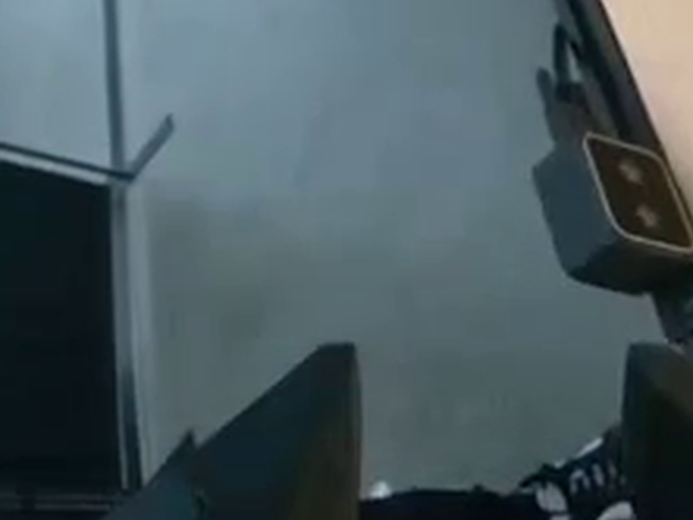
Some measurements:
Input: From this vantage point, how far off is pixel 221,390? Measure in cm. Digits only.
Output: 203.0
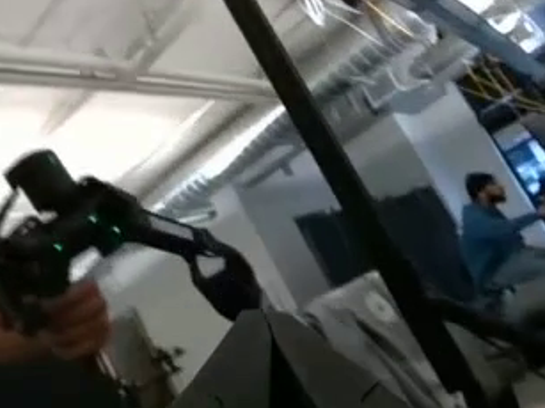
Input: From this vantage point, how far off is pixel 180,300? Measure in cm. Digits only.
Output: 569.3
